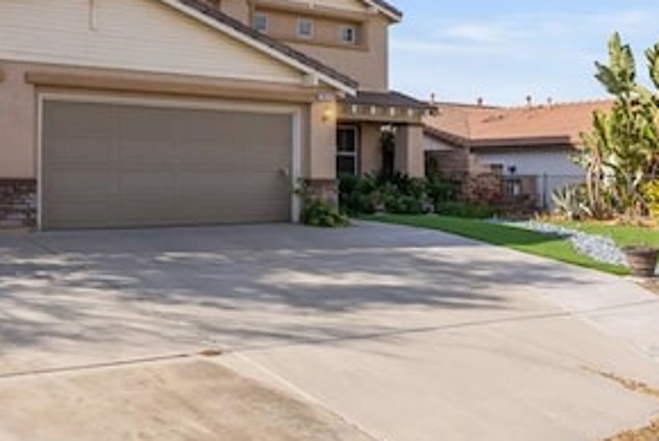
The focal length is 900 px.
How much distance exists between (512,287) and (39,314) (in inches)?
256

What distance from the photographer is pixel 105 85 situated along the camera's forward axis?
15273mm

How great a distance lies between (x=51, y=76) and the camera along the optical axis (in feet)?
48.2

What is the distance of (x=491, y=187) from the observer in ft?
84.6

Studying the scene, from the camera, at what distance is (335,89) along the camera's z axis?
60.7 ft

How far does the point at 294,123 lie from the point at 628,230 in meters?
8.07

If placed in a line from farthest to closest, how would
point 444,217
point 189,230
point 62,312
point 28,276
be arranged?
1. point 444,217
2. point 189,230
3. point 28,276
4. point 62,312

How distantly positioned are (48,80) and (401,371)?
937 cm

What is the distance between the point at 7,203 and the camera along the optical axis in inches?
566

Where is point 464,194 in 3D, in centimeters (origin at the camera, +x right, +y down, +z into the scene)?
(376, -76, 2523)

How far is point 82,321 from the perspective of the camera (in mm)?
8490

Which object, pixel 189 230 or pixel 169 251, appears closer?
pixel 169 251

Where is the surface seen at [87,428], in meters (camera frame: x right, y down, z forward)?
(-1.54, 1.31, 5.83)

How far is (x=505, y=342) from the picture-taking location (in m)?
9.39

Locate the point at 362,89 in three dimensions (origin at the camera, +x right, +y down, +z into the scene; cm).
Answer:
(88, -354, 2402)

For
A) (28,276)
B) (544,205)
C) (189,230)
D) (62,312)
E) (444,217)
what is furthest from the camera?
(544,205)

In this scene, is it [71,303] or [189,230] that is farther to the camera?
[189,230]

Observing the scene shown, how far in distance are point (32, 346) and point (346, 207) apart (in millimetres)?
14484

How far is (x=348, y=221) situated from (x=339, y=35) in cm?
756

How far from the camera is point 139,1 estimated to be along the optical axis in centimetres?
1572

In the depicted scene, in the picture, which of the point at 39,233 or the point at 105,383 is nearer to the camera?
the point at 105,383

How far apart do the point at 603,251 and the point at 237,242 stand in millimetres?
6818

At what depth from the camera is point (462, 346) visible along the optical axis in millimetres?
8988
